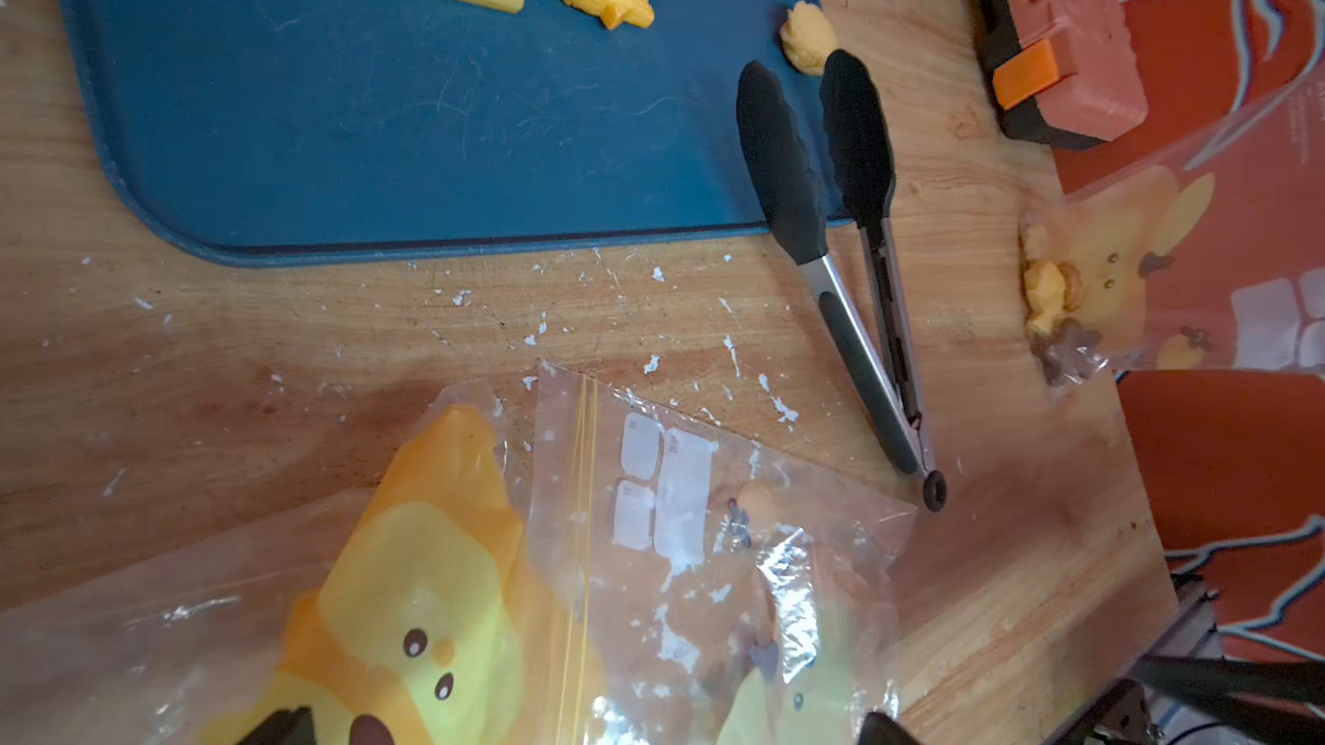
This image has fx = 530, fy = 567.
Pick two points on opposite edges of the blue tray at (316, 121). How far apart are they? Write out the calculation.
Physical size ≈ 35.7 cm
Opposite edges: (90, 123), (820, 123)
Size in the image = 820 - 90 = 730 px
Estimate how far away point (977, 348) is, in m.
0.390
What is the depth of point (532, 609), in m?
0.181
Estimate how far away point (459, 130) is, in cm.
21.4
